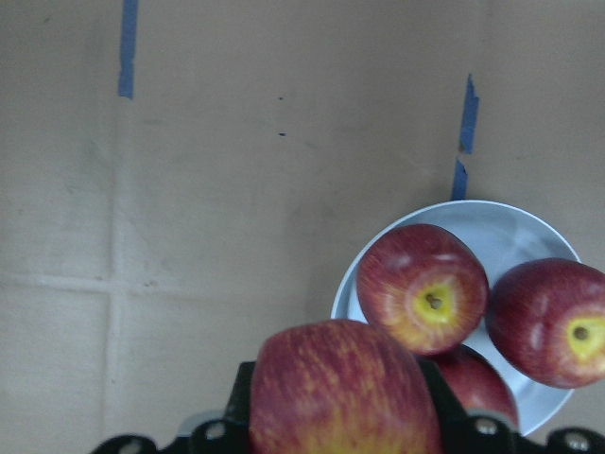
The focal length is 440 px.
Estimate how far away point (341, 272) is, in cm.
31.2
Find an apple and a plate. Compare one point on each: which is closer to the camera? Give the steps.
Apple: at (544, 317), depth: about 24.9 cm
Plate: at (505, 235), depth: about 30.3 cm
Depths: 24.9 < 30.3
Closer: apple
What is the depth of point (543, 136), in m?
0.302
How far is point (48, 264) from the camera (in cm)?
31.0
